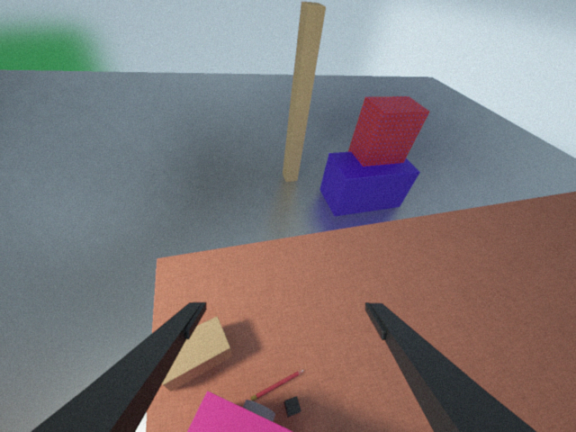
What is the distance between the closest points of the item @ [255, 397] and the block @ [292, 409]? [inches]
1 inch.

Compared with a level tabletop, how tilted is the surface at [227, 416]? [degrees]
0°.

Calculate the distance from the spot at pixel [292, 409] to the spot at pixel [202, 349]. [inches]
8 inches.

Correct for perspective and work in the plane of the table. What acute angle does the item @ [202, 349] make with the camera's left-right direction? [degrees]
31°.

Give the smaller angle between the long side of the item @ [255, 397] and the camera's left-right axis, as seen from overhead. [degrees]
26°.

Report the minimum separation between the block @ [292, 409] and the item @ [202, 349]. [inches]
5 inches.

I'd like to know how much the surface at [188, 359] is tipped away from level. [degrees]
0°.

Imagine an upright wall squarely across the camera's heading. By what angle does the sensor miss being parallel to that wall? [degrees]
46°.

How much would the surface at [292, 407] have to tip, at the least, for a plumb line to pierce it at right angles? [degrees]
2°.

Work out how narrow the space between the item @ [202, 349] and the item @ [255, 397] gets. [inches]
3 inches.

